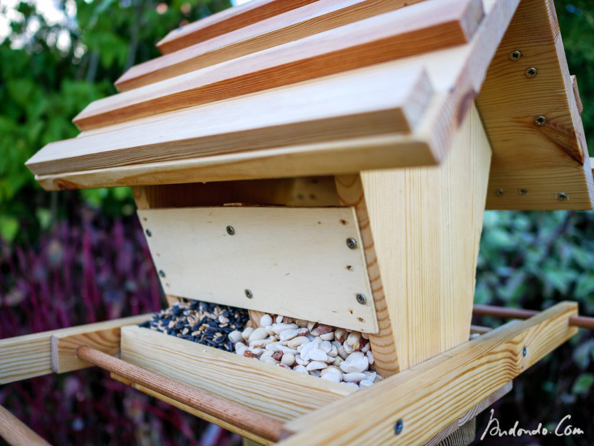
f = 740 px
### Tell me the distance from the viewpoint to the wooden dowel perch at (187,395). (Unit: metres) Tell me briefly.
0.554 m or so.

